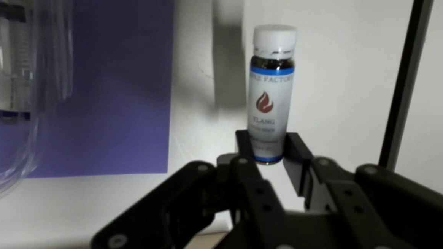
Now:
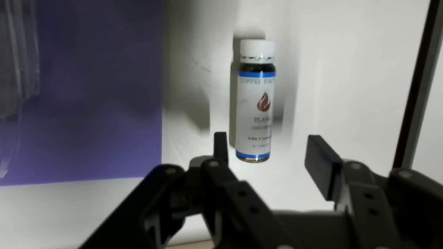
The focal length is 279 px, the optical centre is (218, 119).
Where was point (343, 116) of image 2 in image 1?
[332, 120]
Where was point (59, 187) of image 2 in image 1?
[75, 182]
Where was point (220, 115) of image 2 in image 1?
[222, 118]
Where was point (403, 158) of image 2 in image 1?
[387, 160]
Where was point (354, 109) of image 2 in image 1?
[342, 114]
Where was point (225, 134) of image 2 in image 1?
moved
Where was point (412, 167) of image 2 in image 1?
[395, 169]
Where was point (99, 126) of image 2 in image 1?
[113, 126]
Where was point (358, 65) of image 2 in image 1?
[345, 75]
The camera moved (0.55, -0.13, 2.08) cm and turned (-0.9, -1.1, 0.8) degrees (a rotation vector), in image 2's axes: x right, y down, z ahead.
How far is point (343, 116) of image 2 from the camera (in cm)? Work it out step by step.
In image 1: (332, 120)
Lens distortion: small
With the camera's turn undone = (332, 120) rotated by (0.9, 1.1, -0.8) degrees = (338, 114)
Parallax in x = 338 - 343 = -5 px, too small to triangulate
Depth by eye: about 21.3 cm
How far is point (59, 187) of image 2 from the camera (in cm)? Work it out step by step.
In image 1: (75, 182)
Lens distortion: small
With the camera's turn undone = (75, 182) rotated by (0.9, 1.1, -0.8) degrees = (83, 179)
Parallax in x = 83 - 59 = 24 px
Pixels from centre = 83 - 218 = -135 px
Depth = (focal length * move right - pixels from centre * move ahead) / parallax = (279 * 0.55 - (-135) * 2.08) / 24 = (153.45 - (-280.8)) / 24 = 434.25 / 24 = 18.1 cm
